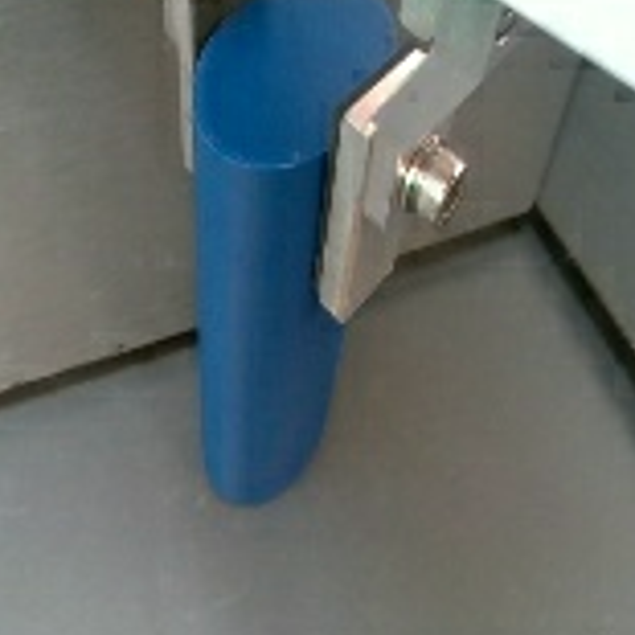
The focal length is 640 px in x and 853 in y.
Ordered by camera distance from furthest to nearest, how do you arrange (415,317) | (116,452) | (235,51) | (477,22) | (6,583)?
(415,317) → (116,452) → (6,583) → (235,51) → (477,22)

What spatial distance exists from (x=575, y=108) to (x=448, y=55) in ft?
0.53

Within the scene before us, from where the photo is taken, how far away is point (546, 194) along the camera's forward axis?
250mm

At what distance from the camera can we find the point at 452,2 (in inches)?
4.12

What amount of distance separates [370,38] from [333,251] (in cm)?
3.9

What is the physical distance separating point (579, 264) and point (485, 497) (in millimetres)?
78

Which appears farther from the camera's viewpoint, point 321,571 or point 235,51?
point 321,571

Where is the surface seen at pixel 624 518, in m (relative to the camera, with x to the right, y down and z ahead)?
(0.091, 0.045, 0.201)

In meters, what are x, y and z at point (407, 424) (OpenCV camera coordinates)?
(0.028, 0.026, 0.211)

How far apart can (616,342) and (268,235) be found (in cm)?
15.7

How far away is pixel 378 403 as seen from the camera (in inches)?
8.42

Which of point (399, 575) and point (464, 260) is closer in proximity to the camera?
point (399, 575)

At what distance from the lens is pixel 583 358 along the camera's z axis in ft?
0.76

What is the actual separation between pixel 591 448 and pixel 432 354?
0.176 feet

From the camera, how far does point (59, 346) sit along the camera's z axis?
198 mm

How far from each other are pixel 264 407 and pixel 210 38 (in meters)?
0.07

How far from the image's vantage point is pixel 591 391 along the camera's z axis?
0.733 ft

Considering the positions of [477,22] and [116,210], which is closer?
[477,22]

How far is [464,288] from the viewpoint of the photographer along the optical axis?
0.24 metres

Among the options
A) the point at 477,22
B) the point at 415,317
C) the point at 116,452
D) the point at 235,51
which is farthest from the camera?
the point at 415,317

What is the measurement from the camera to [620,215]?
23.2 centimetres

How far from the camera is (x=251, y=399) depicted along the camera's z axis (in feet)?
0.53

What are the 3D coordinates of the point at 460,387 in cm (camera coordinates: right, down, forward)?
(4.7, 1.8, 22.0)
